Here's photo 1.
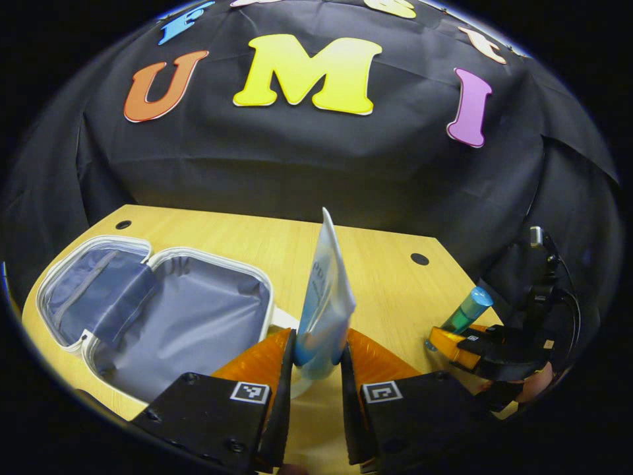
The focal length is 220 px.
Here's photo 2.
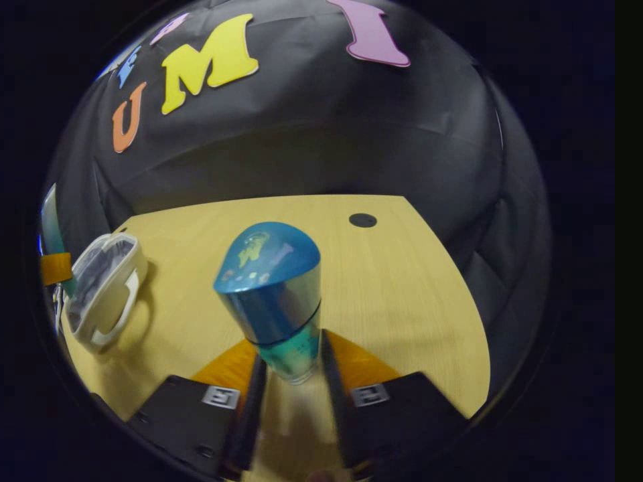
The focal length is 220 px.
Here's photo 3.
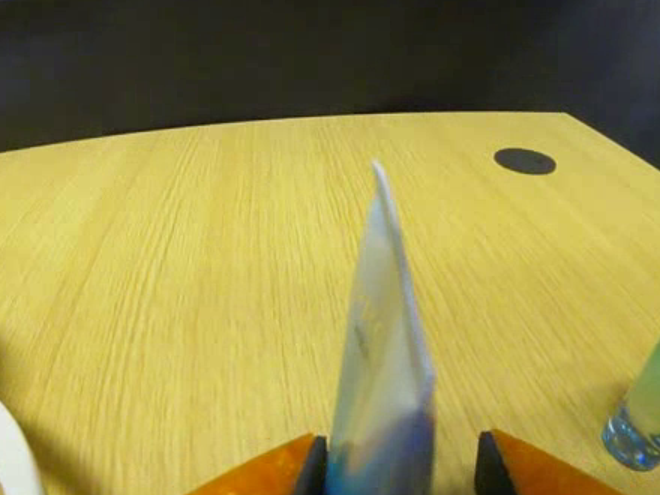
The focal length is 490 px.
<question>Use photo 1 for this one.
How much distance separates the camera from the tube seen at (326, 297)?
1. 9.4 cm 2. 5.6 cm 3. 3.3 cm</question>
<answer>1</answer>
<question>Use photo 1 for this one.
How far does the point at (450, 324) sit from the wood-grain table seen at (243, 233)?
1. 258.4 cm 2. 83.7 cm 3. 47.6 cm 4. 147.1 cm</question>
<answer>3</answer>
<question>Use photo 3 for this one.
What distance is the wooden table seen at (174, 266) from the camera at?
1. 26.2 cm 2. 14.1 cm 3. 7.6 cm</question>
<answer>1</answer>
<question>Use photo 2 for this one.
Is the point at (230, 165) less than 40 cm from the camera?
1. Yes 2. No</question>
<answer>2</answer>
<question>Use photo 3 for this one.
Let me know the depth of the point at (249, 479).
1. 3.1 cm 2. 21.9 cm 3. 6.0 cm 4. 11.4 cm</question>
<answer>4</answer>
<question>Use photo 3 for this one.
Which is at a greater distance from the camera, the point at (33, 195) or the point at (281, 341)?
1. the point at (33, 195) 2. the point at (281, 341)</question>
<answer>1</answer>
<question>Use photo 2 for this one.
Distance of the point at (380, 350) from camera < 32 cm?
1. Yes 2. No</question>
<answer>1</answer>
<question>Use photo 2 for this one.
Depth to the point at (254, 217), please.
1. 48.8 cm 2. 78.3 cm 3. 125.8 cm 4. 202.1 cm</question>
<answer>1</answer>
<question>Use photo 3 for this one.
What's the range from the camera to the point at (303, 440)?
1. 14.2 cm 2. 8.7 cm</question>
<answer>1</answer>
